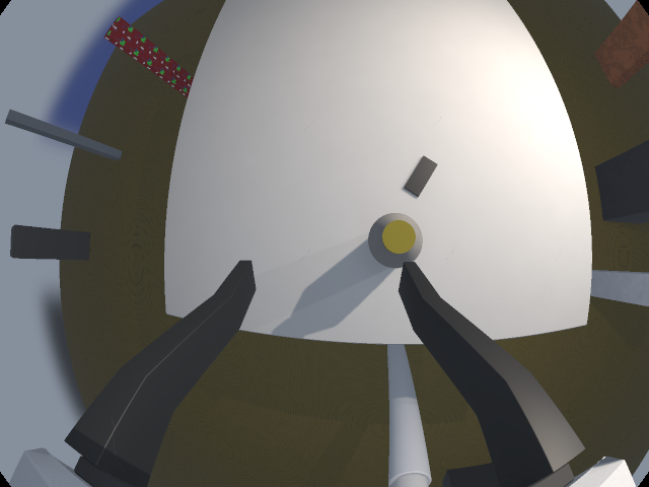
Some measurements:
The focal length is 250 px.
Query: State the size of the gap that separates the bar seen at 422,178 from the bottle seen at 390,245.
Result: 57 mm
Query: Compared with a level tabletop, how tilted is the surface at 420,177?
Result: 0 degrees
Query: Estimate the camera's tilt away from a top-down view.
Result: 13 degrees
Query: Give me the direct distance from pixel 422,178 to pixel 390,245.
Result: 202 mm
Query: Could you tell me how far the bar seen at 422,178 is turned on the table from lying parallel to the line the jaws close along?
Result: 56 degrees
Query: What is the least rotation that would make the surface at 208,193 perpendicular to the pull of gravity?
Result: 0 degrees
